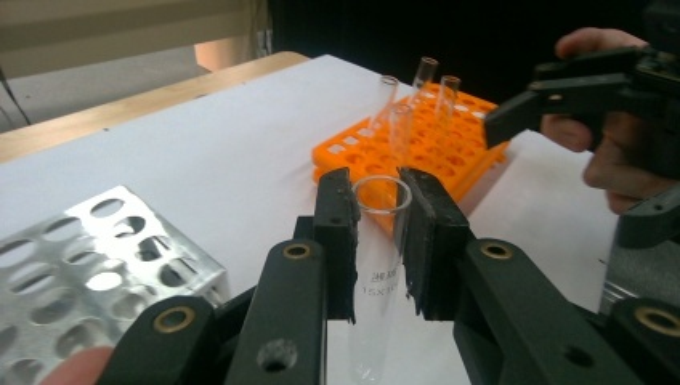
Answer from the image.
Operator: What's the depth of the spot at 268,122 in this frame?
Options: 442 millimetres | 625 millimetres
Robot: 442 millimetres
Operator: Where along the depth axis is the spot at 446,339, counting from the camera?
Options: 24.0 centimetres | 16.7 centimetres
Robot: 24.0 centimetres
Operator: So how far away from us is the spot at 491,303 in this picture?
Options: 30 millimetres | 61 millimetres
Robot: 61 millimetres
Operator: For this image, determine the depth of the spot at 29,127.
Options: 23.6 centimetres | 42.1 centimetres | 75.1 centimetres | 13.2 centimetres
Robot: 42.1 centimetres
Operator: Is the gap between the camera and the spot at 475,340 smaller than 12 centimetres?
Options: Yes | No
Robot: Yes
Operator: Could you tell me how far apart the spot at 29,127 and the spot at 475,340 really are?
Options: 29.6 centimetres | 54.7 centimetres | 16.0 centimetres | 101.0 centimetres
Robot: 54.7 centimetres
